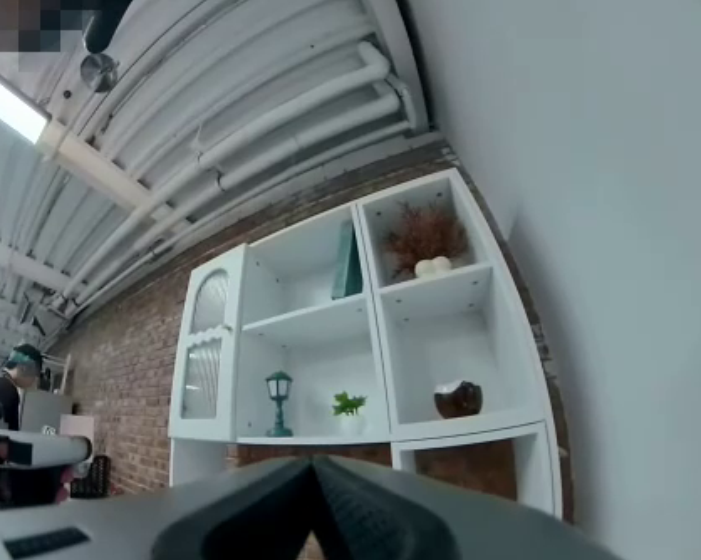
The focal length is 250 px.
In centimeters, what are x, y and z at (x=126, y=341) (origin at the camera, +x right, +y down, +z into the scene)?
(-175.7, 41.7, 149.1)

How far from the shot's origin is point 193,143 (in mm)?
1178

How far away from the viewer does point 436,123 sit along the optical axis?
4.523 ft

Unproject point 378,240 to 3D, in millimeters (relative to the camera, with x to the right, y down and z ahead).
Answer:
(86, -122, 798)

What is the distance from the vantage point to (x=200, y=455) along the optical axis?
63.4 centimetres

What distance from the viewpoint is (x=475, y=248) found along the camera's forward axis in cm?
64.6

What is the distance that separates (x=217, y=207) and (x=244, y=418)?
4.592ft

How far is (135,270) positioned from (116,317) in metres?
0.535

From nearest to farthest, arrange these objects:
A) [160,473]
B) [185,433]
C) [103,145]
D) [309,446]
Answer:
[185,433]
[309,446]
[160,473]
[103,145]

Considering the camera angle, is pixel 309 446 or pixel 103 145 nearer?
pixel 309 446

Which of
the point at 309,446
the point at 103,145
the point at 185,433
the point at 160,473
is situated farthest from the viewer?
the point at 103,145

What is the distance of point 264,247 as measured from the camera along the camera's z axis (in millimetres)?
880

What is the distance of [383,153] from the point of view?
1.425 metres

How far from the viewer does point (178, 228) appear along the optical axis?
159.8 centimetres

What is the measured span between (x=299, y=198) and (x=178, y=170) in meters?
0.997

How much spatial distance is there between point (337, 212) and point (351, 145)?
70.7 cm

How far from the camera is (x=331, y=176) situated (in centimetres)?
147.9

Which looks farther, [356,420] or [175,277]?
[175,277]

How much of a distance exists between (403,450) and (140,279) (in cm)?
250.6

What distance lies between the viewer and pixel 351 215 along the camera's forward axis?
81.0 cm

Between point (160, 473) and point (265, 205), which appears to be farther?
point (265, 205)

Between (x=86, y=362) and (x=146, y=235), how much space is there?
1.710 m

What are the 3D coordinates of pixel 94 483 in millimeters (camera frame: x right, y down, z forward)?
(-1597, 1232, 766)
